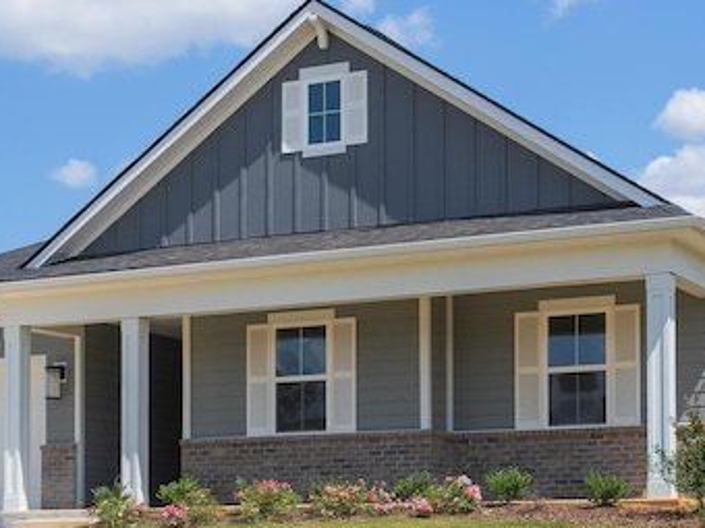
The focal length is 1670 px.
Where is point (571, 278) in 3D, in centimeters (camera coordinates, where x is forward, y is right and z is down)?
(1900, 249, 17)

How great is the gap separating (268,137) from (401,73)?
208 centimetres

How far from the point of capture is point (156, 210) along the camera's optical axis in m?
23.2

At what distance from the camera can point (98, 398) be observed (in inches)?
958

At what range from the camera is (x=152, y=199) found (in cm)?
2327

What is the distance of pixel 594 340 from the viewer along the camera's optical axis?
816 inches

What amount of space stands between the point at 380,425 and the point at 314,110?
14.2 feet

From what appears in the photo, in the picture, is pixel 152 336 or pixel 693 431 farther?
pixel 152 336

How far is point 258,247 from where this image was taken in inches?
851

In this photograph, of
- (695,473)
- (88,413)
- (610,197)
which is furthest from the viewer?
(88,413)

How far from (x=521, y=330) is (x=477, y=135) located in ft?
8.30

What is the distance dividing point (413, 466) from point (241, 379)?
3.01 metres

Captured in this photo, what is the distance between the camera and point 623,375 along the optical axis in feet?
66.8

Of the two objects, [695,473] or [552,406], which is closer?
[695,473]

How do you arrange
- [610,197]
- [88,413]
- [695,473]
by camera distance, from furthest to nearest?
[88,413] > [610,197] > [695,473]

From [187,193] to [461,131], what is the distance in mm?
4093

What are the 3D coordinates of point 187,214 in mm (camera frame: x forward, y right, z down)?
(22951, -2265, -683)

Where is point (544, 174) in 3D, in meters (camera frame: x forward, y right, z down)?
(20.74, 2.38, -1.11)

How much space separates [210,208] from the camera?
74.7 feet

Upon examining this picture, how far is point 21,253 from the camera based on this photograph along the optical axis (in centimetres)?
2894

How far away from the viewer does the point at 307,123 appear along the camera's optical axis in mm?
22274

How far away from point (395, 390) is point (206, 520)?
3.18 meters

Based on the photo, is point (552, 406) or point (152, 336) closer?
point (552, 406)
